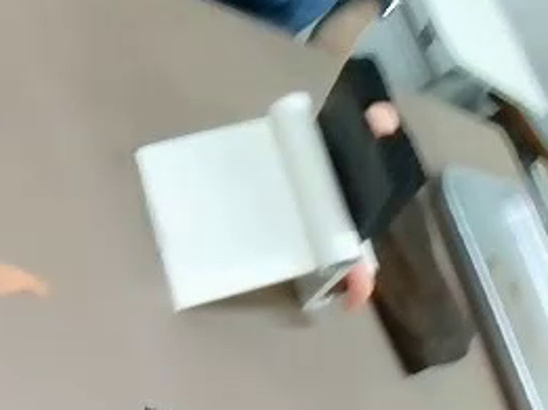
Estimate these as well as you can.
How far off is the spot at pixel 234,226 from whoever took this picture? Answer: 447mm.
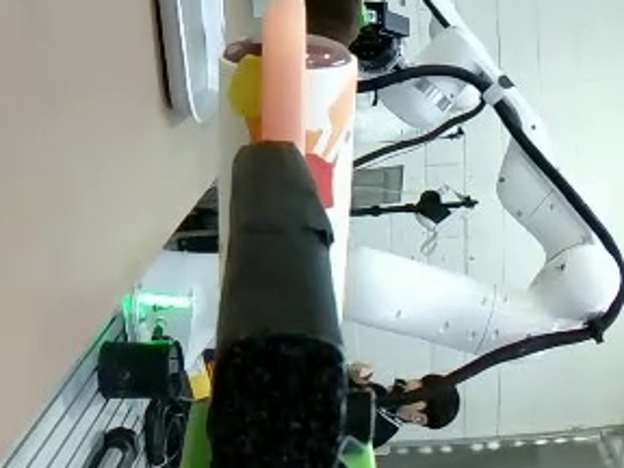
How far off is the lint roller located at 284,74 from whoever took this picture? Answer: 189mm.
